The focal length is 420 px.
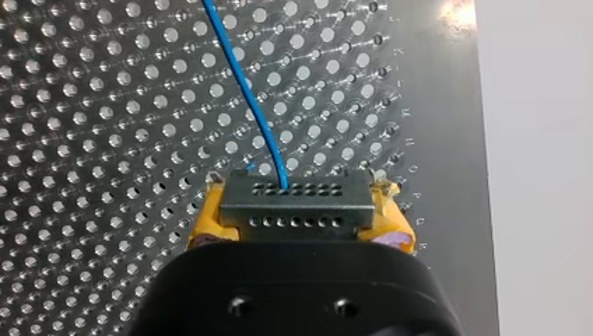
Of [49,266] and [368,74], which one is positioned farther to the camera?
[49,266]

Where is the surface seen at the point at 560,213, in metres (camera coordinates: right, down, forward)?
(0.197, 0.030, 0.313)

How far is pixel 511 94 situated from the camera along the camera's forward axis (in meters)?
0.288

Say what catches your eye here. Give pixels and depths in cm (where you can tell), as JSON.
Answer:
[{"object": "table", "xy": [84, 140], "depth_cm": 30.3}, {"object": "blue cable", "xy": [248, 98]}, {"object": "connector", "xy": [294, 206]}]

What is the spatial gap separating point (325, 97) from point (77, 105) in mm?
174

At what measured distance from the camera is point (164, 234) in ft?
1.058

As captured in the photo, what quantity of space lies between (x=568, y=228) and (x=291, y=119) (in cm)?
22.4

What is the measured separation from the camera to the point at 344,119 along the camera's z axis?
11.41 inches

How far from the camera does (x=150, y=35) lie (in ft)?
0.919

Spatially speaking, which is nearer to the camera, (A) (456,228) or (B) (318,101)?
(B) (318,101)

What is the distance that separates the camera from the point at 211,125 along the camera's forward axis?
295mm

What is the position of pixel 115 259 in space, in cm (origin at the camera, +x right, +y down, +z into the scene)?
(-14.2, 6.9, 33.3)

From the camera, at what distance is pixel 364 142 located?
29.4cm

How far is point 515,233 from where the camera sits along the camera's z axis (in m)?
0.317

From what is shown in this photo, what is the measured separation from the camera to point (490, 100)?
0.946 ft

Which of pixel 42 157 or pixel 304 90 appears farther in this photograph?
pixel 42 157

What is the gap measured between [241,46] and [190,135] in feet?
0.234

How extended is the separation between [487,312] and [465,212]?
88mm
